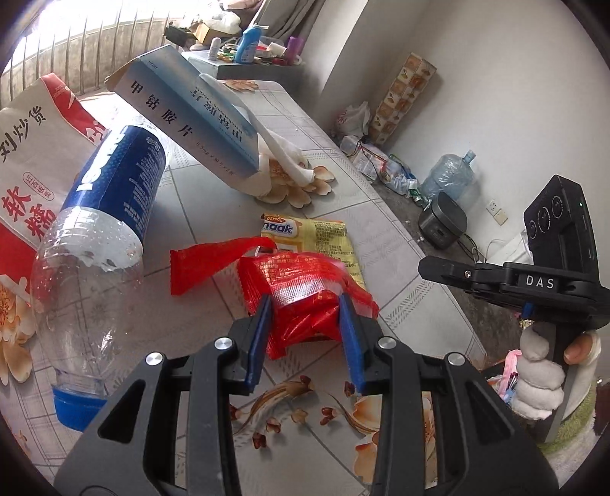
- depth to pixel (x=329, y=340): 15.1 centimetres.
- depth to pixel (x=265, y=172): 20.7 centimetres.
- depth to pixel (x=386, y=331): 16.9 centimetres.
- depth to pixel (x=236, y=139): 16.2 centimetres.
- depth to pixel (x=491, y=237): 129.7 centimetres.
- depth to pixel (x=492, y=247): 130.8 centimetres.
